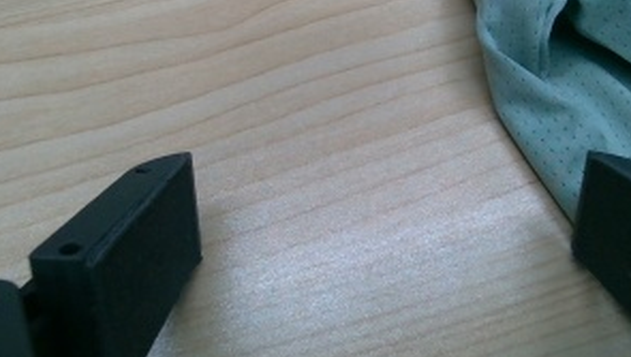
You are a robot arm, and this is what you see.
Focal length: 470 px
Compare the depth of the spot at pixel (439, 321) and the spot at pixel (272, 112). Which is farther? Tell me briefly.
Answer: Probably the spot at pixel (272, 112).
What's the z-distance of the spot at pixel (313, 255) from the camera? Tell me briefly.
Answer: Roughly 4.1 inches.
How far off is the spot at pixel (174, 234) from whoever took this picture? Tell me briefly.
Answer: Around 3.2 inches.
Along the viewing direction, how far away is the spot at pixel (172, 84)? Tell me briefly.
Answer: Roughly 4.8 inches.
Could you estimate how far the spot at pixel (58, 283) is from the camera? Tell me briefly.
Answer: 2.4 inches or so.
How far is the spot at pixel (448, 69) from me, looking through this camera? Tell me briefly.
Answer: Estimated at 4.8 inches.
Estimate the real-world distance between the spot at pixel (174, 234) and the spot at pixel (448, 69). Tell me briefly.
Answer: Looks like 3.3 inches.
